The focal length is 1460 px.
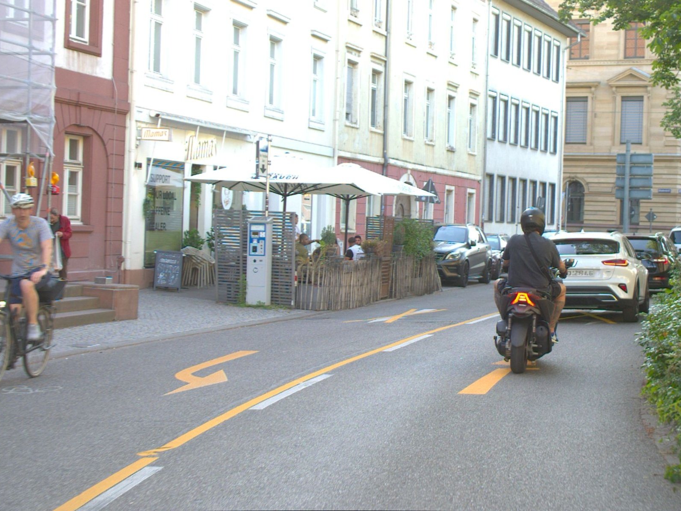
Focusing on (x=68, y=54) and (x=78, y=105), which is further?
(x=78, y=105)

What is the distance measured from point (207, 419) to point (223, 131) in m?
22.3

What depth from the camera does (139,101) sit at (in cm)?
2880

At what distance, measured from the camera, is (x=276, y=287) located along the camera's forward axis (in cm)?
2730

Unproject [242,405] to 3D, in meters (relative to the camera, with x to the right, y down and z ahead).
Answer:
(-0.84, 1.29, 12.58)

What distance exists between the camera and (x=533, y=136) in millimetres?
65610

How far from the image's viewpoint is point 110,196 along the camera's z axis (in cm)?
2800

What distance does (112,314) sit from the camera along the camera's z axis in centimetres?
2150

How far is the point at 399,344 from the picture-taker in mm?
19197

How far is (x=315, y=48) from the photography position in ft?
132

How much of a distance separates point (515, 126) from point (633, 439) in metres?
53.7

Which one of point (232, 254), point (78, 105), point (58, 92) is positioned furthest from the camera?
point (232, 254)

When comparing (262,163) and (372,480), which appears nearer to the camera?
(372,480)

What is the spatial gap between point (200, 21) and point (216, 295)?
6.55 m

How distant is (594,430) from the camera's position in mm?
10972

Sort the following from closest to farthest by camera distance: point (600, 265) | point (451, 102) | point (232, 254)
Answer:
1. point (600, 265)
2. point (232, 254)
3. point (451, 102)

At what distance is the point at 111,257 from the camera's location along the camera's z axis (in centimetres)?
2813

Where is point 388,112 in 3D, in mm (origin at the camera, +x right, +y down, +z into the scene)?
(1576, -4670, 47974)

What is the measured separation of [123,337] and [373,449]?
34.0ft

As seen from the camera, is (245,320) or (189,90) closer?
(245,320)

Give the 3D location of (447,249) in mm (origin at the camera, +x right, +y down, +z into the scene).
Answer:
(2646, -140, 36192)

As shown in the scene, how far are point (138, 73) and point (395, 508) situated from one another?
71.6ft

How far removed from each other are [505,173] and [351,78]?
19863mm
